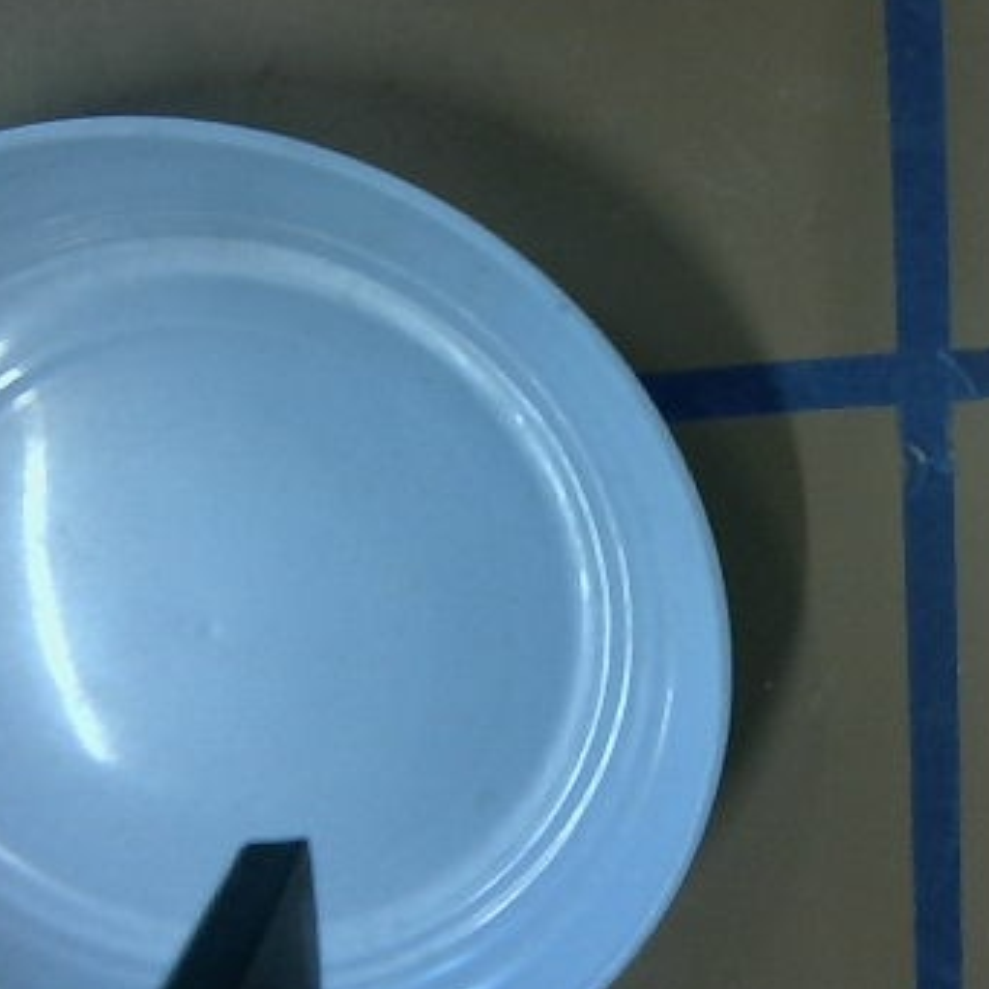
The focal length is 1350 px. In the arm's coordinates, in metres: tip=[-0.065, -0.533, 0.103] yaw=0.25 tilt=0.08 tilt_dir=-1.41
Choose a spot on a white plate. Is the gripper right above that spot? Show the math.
White plate: pixel (169, 500)
Spot straight below the gripper: (687, 610)
Error right in the image: about -0.096 m
Error up in the image: about 0.019 m
Image right, in the arm's axes = (cos(yaw), sin(yaw)) = (cos(0.25), sin(0.25)) = (0.969, 0.247)
Image up, in the arm's axes = (-sin(yaw), cos(yaw)) = (-0.247, 0.969)
Move = error right * image right + error up * image up = -0.096 * (0.969, 0.247) + 0.019 * (-0.247, 0.969) = (-0.098, -0.005) m
New position = tip + move = (-0.065, -0.533) + (-0.098, -0.005) = (-0.163, -0.538) m
Distance to move = sqrt((-0.098)^2 + (-0.005)^2) = 0.098 m
Lined up (within 0.02 m)? 0.098 >= 0.02, so no
